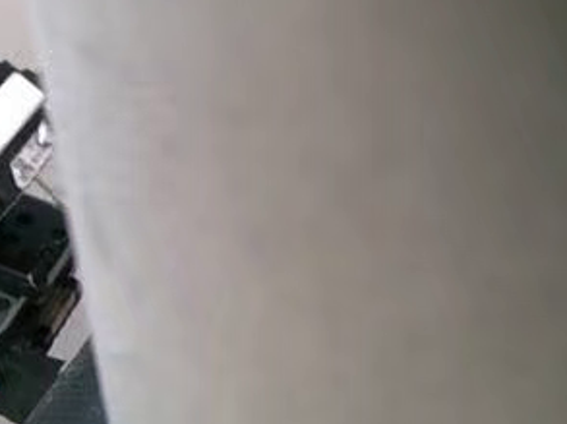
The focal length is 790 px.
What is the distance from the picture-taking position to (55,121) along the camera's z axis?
0.057 m

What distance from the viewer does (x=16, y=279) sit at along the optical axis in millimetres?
278

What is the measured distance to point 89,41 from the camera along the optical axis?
51 mm

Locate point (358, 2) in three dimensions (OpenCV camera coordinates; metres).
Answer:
(0.004, -0.012, 0.044)

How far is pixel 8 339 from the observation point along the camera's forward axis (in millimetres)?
278

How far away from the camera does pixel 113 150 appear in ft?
0.176

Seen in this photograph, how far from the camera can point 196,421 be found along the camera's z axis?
0.061m

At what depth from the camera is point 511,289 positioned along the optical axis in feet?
0.165

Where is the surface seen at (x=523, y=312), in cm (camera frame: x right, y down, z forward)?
(1.6, 0.6, 5.1)

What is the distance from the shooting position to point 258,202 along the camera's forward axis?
51 mm

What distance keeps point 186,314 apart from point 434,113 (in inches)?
0.91

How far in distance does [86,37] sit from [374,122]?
2.0 cm

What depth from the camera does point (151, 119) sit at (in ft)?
0.168

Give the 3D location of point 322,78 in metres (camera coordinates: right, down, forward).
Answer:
(0.002, -0.008, 0.047)

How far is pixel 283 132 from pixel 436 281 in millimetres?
14
